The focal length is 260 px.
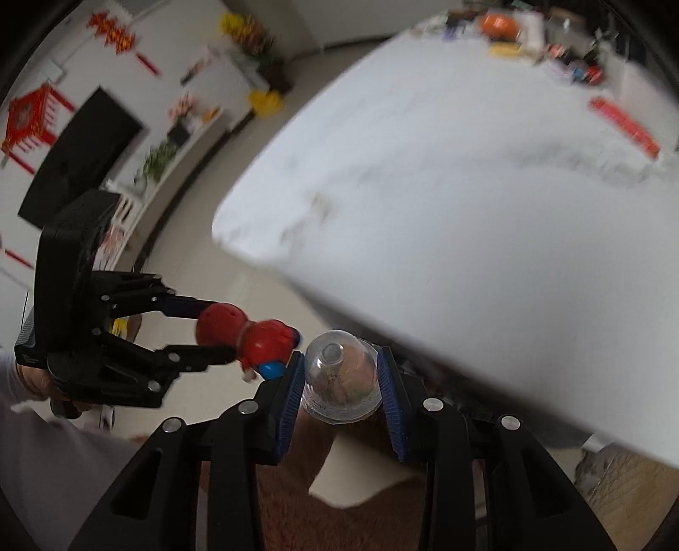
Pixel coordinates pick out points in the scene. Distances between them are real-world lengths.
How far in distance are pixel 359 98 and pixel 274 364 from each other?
0.417 metres

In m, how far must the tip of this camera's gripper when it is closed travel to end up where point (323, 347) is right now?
0.020

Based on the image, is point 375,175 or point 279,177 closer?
point 375,175

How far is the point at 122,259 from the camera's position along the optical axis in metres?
1.788

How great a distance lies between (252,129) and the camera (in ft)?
6.910

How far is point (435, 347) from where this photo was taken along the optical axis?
0.179 meters

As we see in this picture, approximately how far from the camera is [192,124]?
1.772 m

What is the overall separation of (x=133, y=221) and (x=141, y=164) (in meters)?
0.524

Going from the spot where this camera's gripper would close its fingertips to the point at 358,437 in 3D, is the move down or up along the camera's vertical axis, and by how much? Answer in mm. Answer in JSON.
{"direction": "down", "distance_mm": 291}

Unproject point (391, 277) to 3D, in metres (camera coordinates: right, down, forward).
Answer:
(0.041, -0.014, 0.212)

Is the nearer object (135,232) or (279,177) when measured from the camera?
(279,177)

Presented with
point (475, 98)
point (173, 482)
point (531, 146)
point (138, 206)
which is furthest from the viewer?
point (138, 206)

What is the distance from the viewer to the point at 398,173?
249 mm

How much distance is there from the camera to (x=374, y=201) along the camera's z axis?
24.7 centimetres

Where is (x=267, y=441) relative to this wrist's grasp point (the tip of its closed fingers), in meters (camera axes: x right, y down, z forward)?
(-0.024, 0.009, -0.060)

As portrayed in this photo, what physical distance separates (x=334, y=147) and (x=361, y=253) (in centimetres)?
17.7

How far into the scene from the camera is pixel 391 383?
95 millimetres

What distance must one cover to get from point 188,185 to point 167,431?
2.789 m

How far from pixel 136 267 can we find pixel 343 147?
8.521 ft

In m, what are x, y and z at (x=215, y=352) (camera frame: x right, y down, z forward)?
(-0.082, 0.038, 0.153)

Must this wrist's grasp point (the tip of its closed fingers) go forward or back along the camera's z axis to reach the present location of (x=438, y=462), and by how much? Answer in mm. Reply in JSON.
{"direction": "back", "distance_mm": 75}

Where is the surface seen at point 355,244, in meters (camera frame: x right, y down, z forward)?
(0.013, -0.046, 0.237)

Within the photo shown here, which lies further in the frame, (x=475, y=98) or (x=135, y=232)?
(x=135, y=232)

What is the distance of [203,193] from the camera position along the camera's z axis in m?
1.980

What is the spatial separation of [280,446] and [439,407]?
0.176 ft

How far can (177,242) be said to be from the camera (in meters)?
1.866

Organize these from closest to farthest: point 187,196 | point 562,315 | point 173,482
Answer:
point 173,482 < point 562,315 < point 187,196
